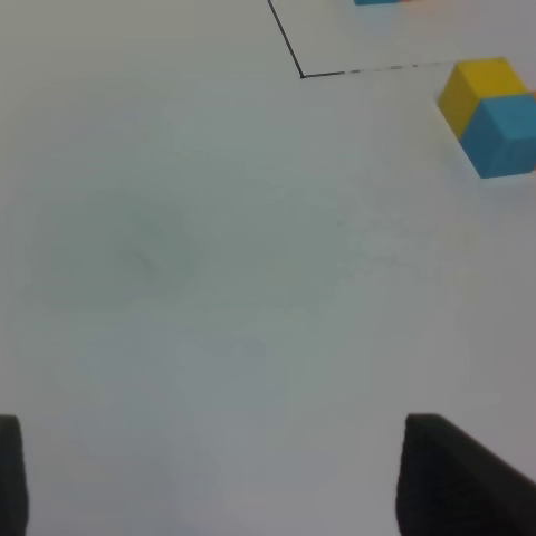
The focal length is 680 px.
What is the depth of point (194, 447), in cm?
35.1
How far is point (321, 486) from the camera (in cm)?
34.1
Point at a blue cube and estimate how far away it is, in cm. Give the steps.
Position in the image: (505, 140)
Opposite edges: (501, 97), (511, 174)
Size in pixels = sqrt((511 - 501)**2 + (174 - 97)**2) = 78 px
Physical size ~ 5.1 cm
Depth = focal length * physical size / size in pixels = 680 * 5.1 / 78 = 44.5 cm
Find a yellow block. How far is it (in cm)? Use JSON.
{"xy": [476, 80], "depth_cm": 45.7}
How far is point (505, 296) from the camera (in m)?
0.405
